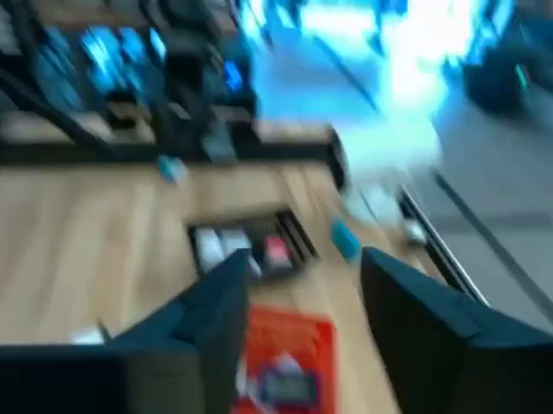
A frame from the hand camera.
Which lies at the greater depth: pixel 547,166 or pixel 320,191? Answer in a sentence.
=> Pixel 547,166 lies farther out.
Let me know the depth of pixel 408,316. Answer in a sentence.
=> Pixel 408,316 sits about 7.5 cm away.
Which is nearer to us in this shot, pixel 395,48 or pixel 434,136? Tell me briefly.
=> Pixel 434,136, it seems.
In terms of distance to the camera, which is greater: pixel 13,186 or pixel 144,138? Answer in a sentence.
=> I'd go with pixel 144,138.
how far away is pixel 547,166 from pixel 320,191
Tell me briefly.
=> 256.3 cm or so.
